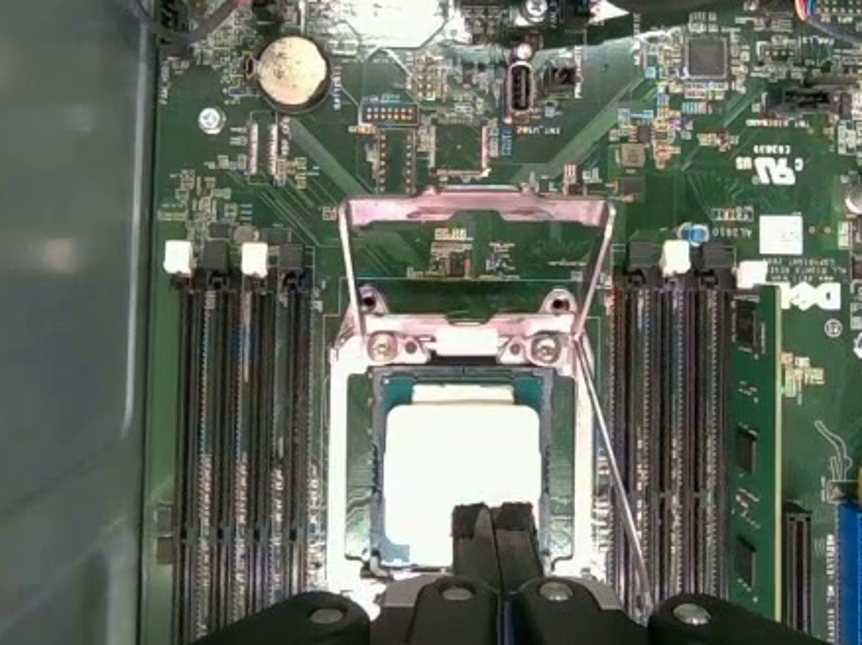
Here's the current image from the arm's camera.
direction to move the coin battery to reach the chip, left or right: right
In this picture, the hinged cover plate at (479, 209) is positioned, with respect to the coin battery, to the right.
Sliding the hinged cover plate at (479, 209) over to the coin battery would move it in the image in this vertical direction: up.
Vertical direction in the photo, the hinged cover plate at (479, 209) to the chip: down.
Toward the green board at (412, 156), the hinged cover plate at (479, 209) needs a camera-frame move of 2.0 cm to the left, 1.6 cm up and 0.1 cm forward.
